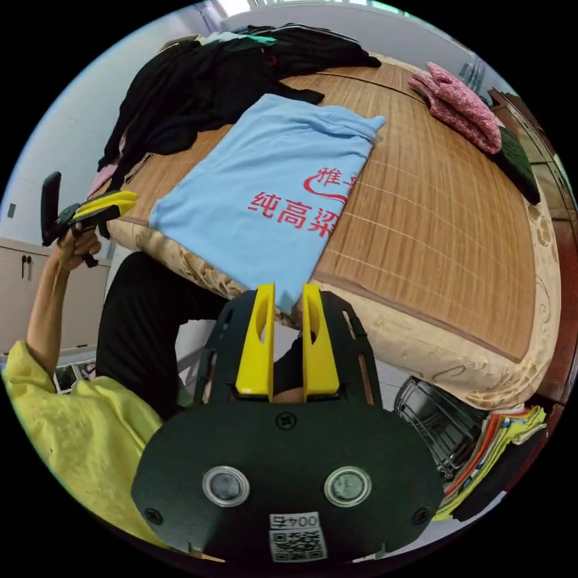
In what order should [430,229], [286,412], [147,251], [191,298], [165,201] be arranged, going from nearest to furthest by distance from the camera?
1. [286,412]
2. [430,229]
3. [165,201]
4. [147,251]
5. [191,298]

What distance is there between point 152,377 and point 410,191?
0.751 metres

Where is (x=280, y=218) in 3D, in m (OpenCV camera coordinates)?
(-0.017, -0.128, 0.274)

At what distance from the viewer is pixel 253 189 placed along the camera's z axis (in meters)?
0.285

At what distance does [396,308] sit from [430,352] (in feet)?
0.404

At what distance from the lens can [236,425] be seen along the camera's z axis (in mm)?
43

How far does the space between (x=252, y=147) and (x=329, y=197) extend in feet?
0.760

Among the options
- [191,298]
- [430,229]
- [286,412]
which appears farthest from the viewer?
[191,298]

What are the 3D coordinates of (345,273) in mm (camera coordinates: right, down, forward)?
(92, -31, 267)

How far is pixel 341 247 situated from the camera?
0.272 m

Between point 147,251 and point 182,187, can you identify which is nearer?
point 182,187

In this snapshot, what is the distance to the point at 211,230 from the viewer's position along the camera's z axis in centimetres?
29.3

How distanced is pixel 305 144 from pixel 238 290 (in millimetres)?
345

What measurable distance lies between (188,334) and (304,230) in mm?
1154

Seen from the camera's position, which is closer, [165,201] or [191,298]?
[165,201]

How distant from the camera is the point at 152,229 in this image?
0.355 metres

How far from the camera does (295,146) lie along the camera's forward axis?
0.920 feet

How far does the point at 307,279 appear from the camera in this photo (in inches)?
10.49

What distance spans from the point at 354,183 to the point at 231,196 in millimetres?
246

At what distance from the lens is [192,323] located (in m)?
1.045

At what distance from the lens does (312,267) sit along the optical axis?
268 millimetres

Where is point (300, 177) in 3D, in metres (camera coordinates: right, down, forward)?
(0.020, -0.216, 0.273)

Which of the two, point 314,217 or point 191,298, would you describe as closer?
point 314,217
